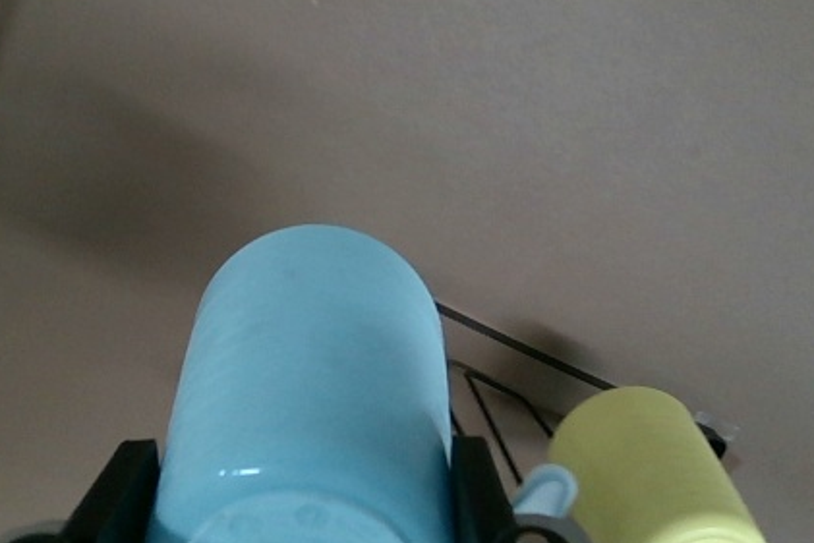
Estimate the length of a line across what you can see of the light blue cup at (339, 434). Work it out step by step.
Physical span ≈ 5.5 cm
Endpoints: (169, 434), (449, 434)
Span in the image = 449 - 169 = 280 px
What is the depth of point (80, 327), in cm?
40.9
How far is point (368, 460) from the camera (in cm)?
12.6
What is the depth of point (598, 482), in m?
0.32
